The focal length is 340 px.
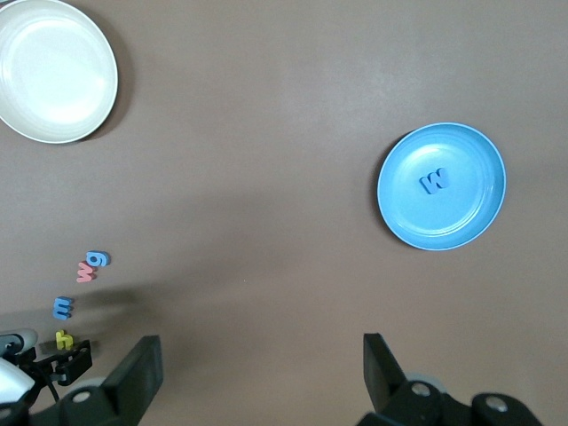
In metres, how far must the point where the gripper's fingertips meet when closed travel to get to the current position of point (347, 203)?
0.409

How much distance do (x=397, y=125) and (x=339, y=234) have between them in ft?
0.632

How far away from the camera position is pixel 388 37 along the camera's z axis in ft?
1.662

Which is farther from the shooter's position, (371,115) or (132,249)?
(132,249)

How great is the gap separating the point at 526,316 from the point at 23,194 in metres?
0.863

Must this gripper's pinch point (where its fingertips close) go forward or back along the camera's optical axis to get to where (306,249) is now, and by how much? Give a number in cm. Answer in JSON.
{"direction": "forward", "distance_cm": 40.0}

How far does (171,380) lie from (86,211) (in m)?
0.328

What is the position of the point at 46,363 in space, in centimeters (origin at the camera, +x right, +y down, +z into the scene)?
(-33.1, 20.6, 47.1)

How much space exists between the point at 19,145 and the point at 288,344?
0.543 metres

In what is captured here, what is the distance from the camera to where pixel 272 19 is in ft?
1.646

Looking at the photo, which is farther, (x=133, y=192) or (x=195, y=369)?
(x=195, y=369)

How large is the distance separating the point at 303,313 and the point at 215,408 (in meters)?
0.245

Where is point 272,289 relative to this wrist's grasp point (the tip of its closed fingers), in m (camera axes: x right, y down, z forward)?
(-0.013, 0.067, 0.413)

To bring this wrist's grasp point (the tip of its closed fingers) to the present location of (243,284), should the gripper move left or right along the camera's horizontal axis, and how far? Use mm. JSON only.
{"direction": "left", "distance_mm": 60}

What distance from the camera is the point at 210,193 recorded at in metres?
0.548

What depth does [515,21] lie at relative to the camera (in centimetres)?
50.3

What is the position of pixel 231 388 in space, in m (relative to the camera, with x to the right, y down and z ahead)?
(-0.098, 0.311, 0.611)

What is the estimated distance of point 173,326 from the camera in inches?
23.18

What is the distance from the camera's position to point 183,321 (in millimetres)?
587

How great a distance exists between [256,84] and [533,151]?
44.5 centimetres

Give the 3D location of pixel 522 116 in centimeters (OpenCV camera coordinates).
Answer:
(36.6, -15.1, 52.6)

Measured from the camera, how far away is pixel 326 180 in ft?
1.784

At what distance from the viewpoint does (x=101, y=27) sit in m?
0.503

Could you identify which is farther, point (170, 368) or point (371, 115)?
point (170, 368)

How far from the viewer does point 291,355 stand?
59.9cm
